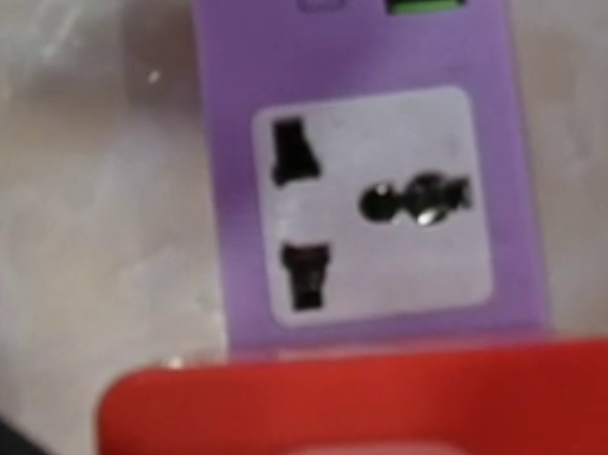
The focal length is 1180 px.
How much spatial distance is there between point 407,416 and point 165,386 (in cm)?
2.5

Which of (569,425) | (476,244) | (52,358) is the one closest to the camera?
(569,425)

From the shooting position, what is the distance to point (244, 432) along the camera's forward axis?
0.12 m

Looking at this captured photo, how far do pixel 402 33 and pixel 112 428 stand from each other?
0.09 metres

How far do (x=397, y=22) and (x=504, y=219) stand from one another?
0.113ft

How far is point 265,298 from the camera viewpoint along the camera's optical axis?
180 mm

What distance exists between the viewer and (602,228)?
0.681 feet

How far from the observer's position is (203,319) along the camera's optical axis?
0.21 metres

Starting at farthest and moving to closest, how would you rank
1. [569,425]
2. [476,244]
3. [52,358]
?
[52,358], [476,244], [569,425]

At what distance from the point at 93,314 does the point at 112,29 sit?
0.05 m

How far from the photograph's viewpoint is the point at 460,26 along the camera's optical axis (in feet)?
0.59

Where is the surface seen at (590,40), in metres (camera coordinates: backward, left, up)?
(-0.210, -0.052, 0.034)

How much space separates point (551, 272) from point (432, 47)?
0.168ft

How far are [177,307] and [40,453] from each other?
10.9 centimetres

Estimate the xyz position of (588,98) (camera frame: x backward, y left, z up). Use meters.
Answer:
(-0.209, -0.051, 0.023)

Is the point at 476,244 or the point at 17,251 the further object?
the point at 17,251

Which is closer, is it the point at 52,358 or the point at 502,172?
the point at 502,172

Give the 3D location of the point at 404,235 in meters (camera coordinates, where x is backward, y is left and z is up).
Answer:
(-0.179, -0.015, -0.001)

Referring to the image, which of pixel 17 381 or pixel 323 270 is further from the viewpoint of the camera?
pixel 17 381

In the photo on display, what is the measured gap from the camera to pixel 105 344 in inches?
8.32

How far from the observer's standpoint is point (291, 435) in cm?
11.9

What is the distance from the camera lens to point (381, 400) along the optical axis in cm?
11.9

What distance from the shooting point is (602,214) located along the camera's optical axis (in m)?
0.21
